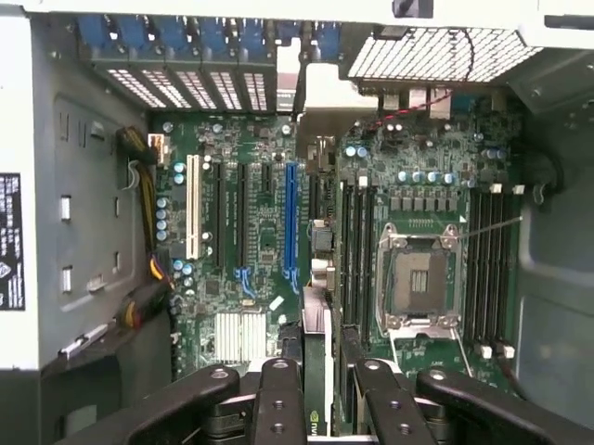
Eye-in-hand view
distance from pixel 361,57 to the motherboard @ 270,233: 15.5cm
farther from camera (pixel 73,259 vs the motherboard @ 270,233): the motherboard @ 270,233
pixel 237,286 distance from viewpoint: 31.7cm
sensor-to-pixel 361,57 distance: 23.9cm
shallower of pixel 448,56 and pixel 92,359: pixel 92,359
